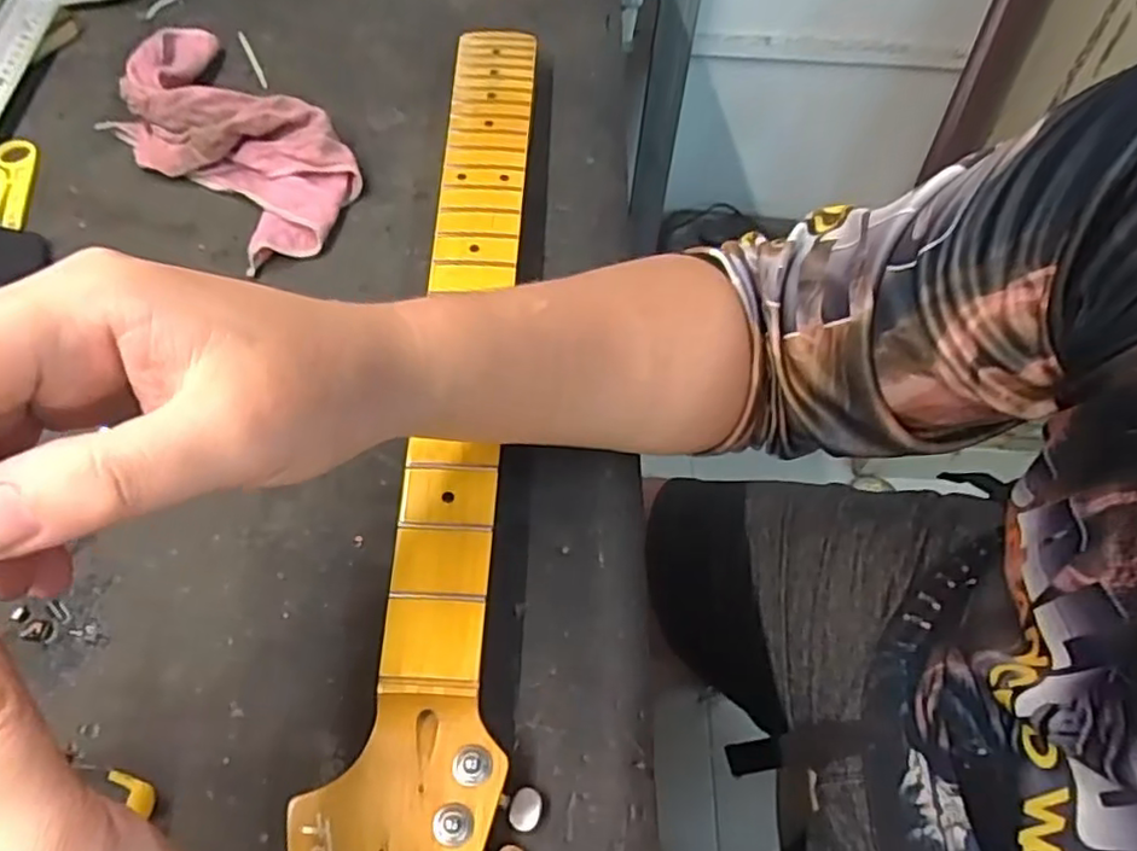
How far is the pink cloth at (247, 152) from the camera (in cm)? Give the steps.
Edge pixels: (137, 46), (329, 239)
Actual span ~ 18.1 cm
Apparent span = sqrt((329 - 137)**2 + (239 - 46)**2) = 272 px
Focal length ~ 740 px
Depth = focal length * actual span / apparent span = 740 * 18.1 / 272 = 49.2 cm
